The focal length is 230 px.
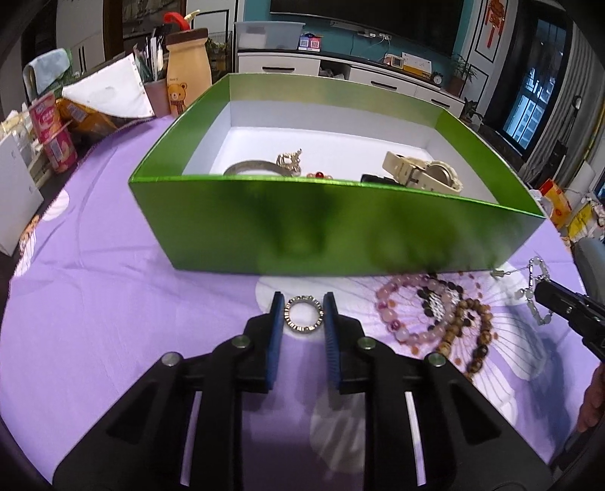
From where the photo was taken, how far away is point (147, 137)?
0.785 feet

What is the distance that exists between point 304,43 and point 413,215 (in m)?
1.875

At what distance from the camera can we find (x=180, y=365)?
6.4 cm

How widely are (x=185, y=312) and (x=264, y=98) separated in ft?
0.775

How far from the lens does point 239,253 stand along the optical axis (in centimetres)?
12.1

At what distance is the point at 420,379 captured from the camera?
0.208ft

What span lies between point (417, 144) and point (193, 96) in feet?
1.078

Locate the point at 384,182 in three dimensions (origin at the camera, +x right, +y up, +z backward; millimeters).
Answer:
(67, 46, -178)

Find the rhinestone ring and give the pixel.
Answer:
(303, 314)

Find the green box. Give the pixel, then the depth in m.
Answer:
(340, 223), 0.105 m

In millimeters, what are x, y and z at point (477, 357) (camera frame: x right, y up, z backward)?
(120, -82, -111)

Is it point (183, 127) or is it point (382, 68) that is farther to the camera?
point (382, 68)

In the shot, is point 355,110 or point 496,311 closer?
point 496,311

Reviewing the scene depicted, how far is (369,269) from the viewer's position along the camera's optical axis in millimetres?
141

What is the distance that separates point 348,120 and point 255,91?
0.384 ft

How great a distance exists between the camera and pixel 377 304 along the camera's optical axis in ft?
0.448

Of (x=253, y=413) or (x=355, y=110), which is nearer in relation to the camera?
(x=253, y=413)

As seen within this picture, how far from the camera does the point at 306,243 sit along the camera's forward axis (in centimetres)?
11.7

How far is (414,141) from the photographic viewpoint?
0.277 meters
